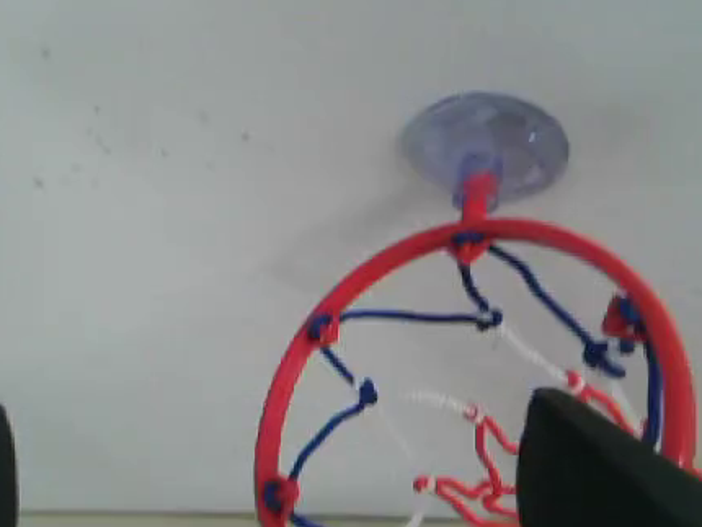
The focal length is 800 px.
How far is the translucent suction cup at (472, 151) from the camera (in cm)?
21.1
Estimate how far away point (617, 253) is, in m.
0.228
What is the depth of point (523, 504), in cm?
11.9
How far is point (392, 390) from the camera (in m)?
0.326
